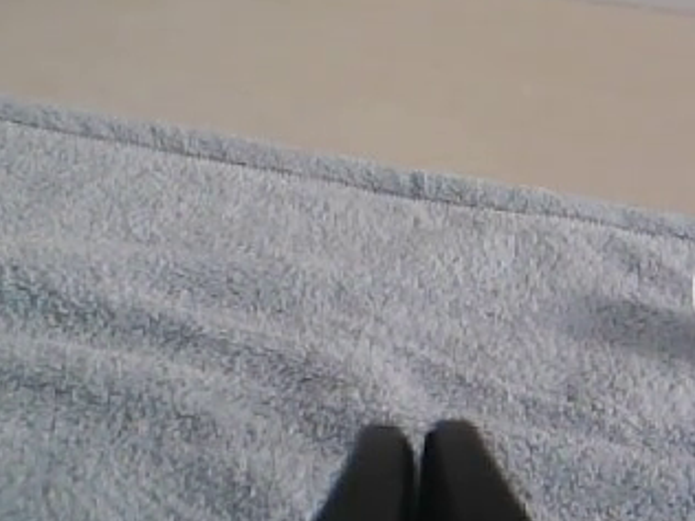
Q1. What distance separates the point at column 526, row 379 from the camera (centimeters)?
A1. 38.4 cm.

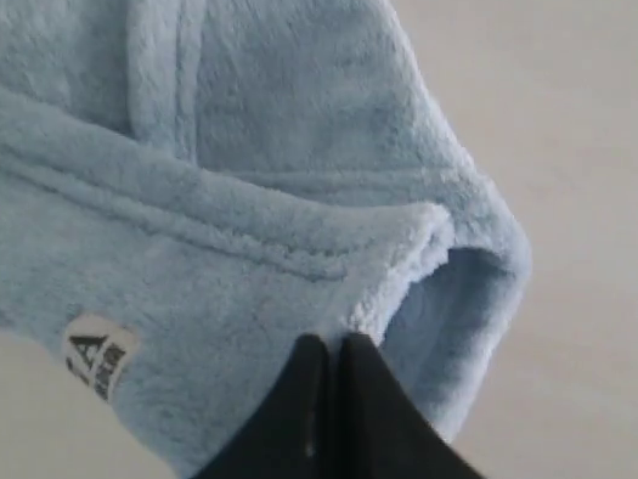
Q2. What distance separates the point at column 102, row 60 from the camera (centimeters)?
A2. 20.0 cm.

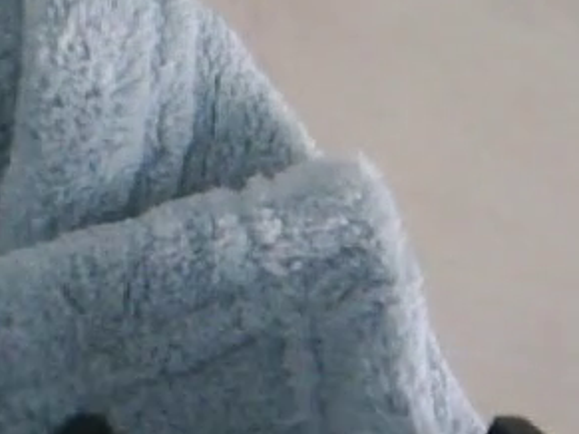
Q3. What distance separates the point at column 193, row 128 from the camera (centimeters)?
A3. 14.3 cm.

